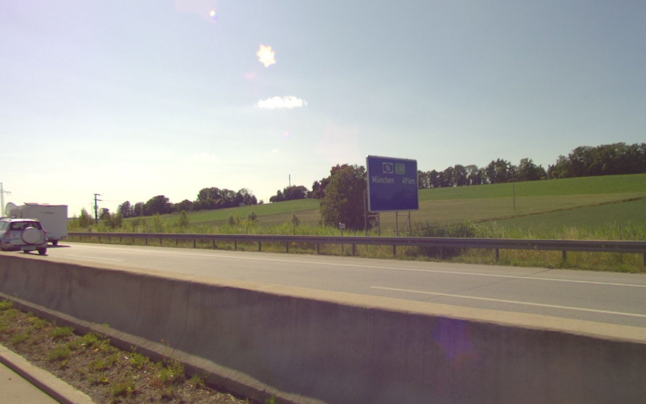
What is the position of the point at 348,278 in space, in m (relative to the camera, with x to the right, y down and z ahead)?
(0.63, 1.80, 11.34)

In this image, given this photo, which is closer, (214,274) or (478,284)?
(478,284)

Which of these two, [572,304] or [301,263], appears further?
[301,263]

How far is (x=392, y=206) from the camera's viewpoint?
842 inches

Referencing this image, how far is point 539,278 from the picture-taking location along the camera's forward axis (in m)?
10.7

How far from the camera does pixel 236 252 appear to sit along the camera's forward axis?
23.3 m

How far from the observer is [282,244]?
80.7ft

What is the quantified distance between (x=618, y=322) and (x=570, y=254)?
1412cm

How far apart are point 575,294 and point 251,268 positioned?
8956 mm

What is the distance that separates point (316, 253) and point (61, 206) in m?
19.5

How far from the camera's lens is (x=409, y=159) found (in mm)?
22150

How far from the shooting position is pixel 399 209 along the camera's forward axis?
21718 mm

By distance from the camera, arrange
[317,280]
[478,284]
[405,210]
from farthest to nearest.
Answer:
1. [405,210]
2. [317,280]
3. [478,284]

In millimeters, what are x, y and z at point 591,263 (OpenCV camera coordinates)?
(8346, 1842, 14327)

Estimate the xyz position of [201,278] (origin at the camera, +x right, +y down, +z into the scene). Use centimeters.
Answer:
(-304, 186, 1186)

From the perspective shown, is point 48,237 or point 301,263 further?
point 48,237

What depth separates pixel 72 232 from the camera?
764 inches

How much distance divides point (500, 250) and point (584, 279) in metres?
6.17

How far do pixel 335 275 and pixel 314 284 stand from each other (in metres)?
2.01

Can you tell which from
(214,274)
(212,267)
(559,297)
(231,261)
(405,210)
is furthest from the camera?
(405,210)

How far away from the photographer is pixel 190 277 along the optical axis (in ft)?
39.4

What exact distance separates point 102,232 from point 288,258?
28.7 m

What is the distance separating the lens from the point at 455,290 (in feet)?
29.7
